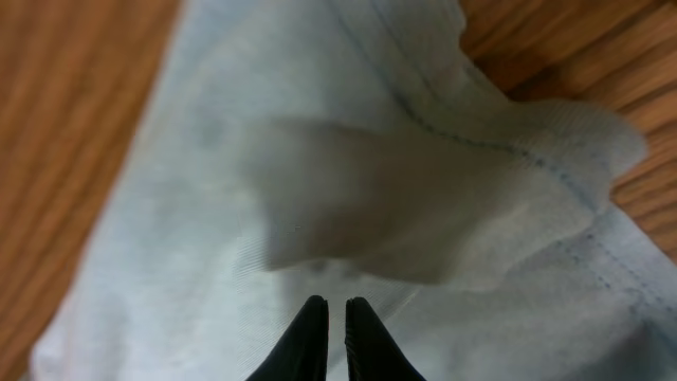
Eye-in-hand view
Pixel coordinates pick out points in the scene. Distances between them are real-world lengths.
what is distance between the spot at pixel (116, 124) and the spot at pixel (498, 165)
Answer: They're about 112 millimetres apart.
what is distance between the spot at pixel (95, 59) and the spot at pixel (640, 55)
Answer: They're about 141 millimetres apart.
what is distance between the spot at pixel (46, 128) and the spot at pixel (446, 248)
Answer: They're about 135 millimetres apart.
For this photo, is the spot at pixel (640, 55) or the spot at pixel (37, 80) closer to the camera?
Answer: The closer one is the spot at pixel (640, 55).
